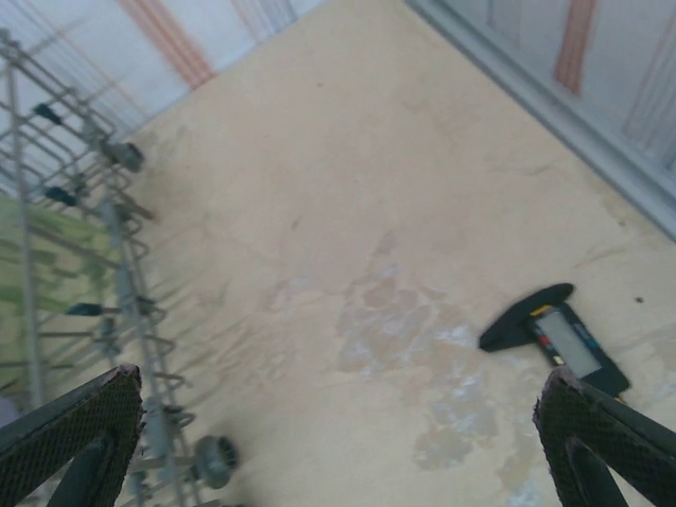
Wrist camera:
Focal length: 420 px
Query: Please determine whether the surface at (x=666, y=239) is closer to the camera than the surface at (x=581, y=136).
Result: yes
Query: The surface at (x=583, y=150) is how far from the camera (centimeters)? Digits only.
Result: 34.0
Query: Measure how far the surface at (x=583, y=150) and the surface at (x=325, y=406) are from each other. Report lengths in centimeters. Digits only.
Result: 29.0
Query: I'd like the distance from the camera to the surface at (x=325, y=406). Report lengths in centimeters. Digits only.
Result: 30.5
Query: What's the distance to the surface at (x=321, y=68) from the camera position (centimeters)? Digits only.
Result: 44.5
